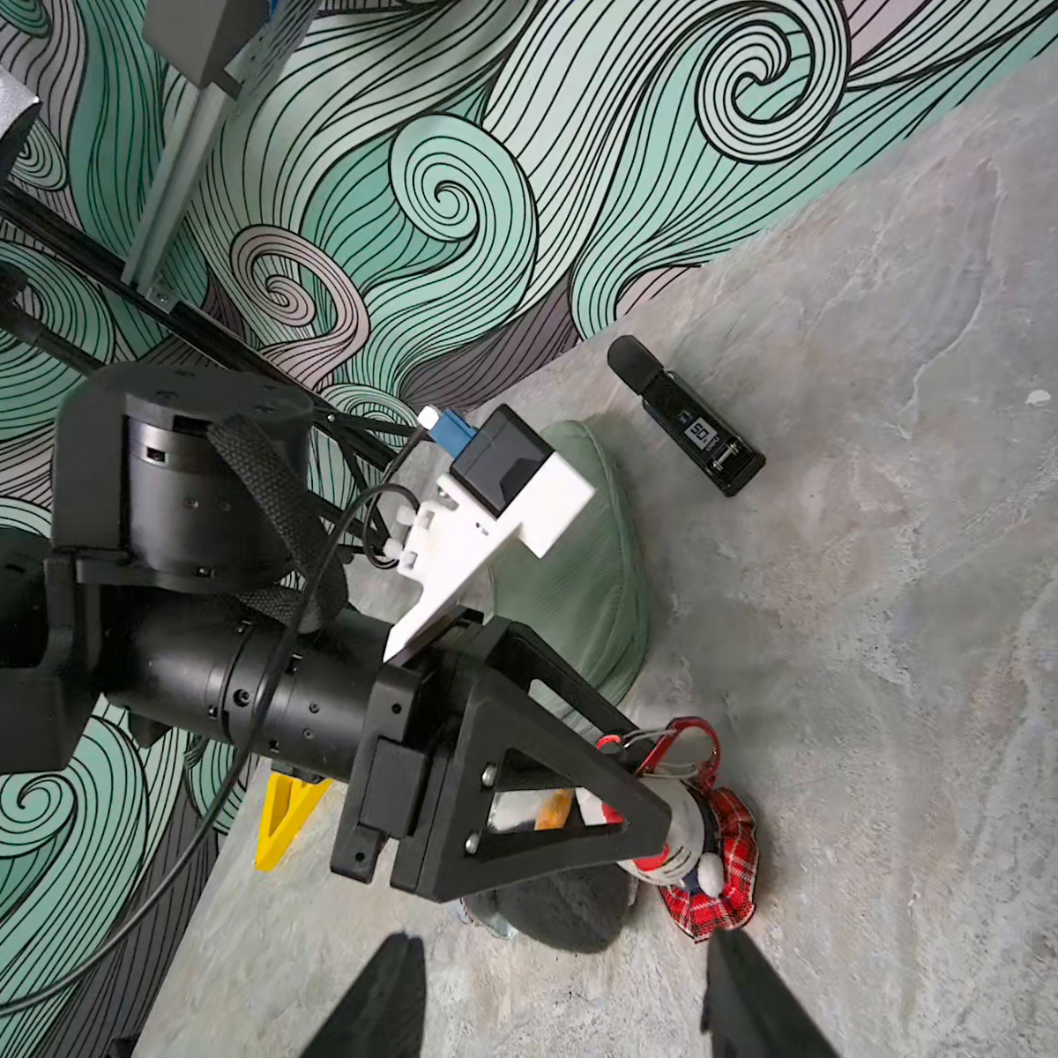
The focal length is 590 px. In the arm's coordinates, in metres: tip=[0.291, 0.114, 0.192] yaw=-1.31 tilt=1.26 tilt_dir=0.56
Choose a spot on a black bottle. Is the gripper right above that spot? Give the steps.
Black bottle: at (687, 431)
Going straight down, the gripper lands at: (936, 960)
Gap right in the image ~ -0.044 m
Gap up in the image ~ 0.260 m
Image right, in the arm's axes = (cos(yaw), sin(yaw)) = (cos(-1.31), sin(-1.31)) = (0.258, -0.966)
Image up, in the arm's axes = (-sin(yaw), cos(yaw)) = (0.966, 0.258)
Move = gap right * image right + gap up * image up = -0.044 * (0.258, -0.966) + 0.260 * (0.966, 0.258) = (0.240, 0.110) m
New position = tip + move = (0.291, 0.114) + (0.240, 0.110) = (0.531, 0.224) m
Length of the move = sqrt(0.240**2 + 0.110**2) = 0.264 m
Lined up (within 0.02 m)? 0.264 >= 0.02, so no
